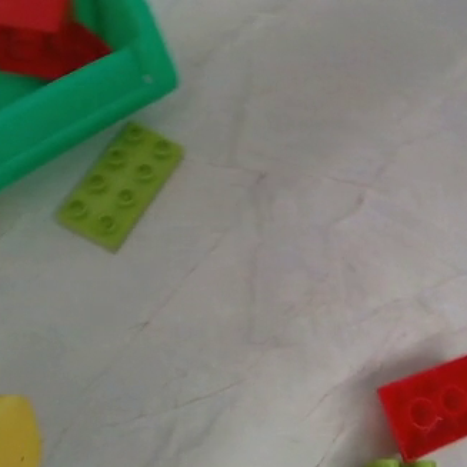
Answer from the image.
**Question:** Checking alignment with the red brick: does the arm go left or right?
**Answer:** right

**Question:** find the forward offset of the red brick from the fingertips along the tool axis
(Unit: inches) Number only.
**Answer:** 4.4

